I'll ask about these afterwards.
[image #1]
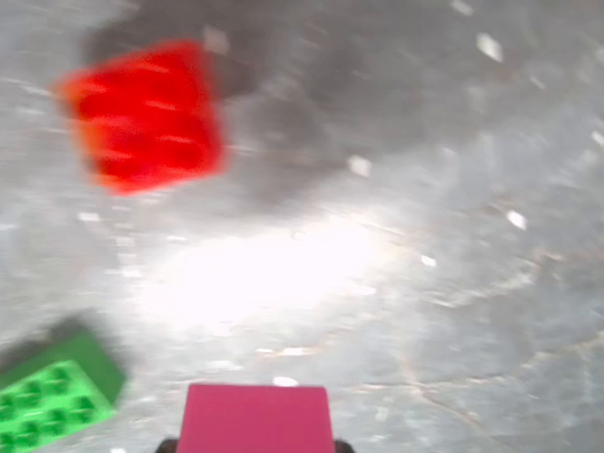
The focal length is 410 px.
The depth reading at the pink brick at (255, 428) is 3.4 inches.
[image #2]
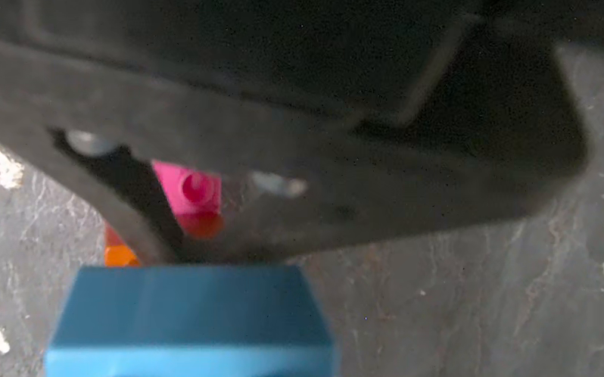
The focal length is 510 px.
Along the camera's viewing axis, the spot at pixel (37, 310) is 5.7 inches out.
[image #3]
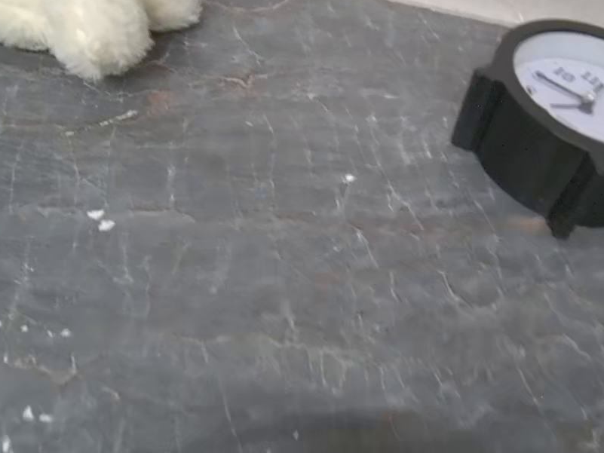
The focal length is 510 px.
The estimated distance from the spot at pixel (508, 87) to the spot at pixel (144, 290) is 6.8 inches.
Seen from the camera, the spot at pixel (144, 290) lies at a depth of 8.0 inches.
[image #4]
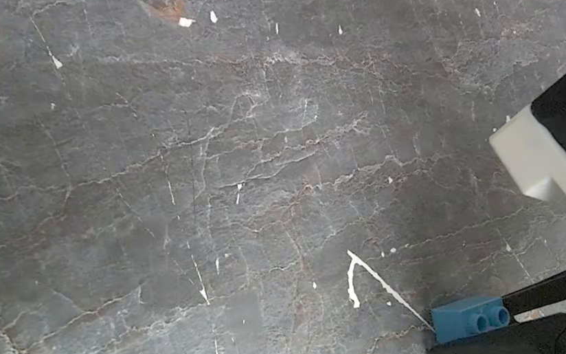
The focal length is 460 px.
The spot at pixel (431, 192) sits 10.1 inches from the camera.
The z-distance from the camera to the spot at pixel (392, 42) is 10.5 inches.
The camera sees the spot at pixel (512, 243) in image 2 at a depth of 7.9 inches.
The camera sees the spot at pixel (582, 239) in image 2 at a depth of 8.3 inches.
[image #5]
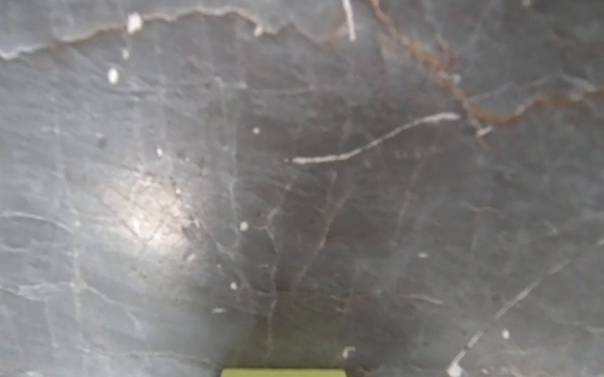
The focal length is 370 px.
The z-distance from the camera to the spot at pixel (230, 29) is 2.7 inches.
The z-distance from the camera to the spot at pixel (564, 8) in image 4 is 14.4 inches.
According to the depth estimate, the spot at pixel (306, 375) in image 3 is 7.2 inches from the camera.
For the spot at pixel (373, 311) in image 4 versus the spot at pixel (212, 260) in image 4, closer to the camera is the spot at pixel (212, 260) in image 4.
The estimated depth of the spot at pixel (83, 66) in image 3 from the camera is 9.6 inches.
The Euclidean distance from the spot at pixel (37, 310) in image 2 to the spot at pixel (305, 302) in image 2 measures 4.5 inches.
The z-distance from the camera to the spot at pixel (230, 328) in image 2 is 2.4 inches.
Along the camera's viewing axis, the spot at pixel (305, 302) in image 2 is 2.7 inches out.
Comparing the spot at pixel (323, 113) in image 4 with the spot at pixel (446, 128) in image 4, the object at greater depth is the spot at pixel (446, 128) in image 4.
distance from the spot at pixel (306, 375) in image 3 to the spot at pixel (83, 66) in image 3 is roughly 6.4 inches
